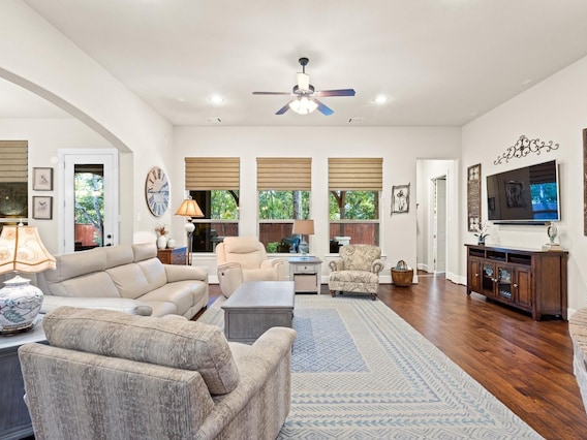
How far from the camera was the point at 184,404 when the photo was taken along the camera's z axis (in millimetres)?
1032

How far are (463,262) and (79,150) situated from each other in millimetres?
7028

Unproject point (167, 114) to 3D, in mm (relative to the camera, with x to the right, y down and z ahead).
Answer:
(-2138, -1804, 5622)

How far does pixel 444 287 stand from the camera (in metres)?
5.87

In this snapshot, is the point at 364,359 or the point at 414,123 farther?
the point at 414,123

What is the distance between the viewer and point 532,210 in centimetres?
439

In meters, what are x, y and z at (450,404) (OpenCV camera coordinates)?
(1.03, 1.21, 2.15)

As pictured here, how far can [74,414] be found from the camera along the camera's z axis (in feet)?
3.92

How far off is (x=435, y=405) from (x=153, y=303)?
2.53m

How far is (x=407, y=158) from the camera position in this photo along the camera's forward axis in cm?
634

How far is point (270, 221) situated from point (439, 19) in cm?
431

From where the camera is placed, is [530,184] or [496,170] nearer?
[530,184]

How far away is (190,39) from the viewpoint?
3328mm

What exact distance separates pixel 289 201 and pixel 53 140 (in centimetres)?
418

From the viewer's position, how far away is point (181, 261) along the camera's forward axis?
17.6 ft

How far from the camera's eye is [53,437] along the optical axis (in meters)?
1.26

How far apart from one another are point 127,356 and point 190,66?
12.0 feet

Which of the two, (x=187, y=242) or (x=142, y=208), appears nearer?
(x=142, y=208)

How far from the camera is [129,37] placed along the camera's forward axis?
130 inches

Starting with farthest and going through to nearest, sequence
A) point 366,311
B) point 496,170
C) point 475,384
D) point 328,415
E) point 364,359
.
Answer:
1. point 496,170
2. point 366,311
3. point 364,359
4. point 475,384
5. point 328,415

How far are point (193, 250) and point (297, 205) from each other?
2.22 m

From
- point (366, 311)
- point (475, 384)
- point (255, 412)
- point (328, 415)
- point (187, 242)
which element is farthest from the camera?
point (187, 242)

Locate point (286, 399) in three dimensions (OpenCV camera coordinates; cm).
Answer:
(-4, 103, 188)
